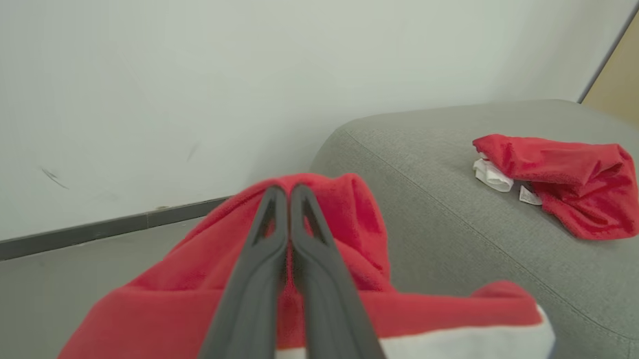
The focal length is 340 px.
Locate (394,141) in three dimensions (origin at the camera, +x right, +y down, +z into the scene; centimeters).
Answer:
(13.6, -6.9, 61.9)

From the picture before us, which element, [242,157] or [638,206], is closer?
[638,206]

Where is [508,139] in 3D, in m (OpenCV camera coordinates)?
(0.285, -0.060, 0.518)

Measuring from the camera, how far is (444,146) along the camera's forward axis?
2.003ft

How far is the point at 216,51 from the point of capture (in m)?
0.660

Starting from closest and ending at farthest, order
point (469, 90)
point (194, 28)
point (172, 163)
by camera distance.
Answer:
1. point (194, 28)
2. point (172, 163)
3. point (469, 90)

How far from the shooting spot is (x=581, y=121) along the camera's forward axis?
922 millimetres

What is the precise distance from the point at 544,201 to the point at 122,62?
728 mm

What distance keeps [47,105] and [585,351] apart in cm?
86.4

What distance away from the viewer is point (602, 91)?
63.25 inches

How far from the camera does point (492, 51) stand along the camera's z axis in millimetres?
1135

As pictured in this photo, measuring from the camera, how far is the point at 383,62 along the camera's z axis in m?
0.908

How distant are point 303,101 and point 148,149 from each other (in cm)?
38.7

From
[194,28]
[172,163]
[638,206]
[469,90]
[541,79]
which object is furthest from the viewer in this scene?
[541,79]

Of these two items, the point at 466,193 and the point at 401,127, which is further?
the point at 401,127

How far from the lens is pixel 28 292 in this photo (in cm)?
59.4

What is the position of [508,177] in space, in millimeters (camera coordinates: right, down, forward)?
(279, -3, 509)

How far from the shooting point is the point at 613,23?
4.864ft

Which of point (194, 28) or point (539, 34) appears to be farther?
point (539, 34)

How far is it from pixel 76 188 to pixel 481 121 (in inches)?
34.69

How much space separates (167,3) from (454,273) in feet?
2.126

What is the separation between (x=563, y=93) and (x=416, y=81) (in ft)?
3.441

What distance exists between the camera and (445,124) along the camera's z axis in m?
0.701
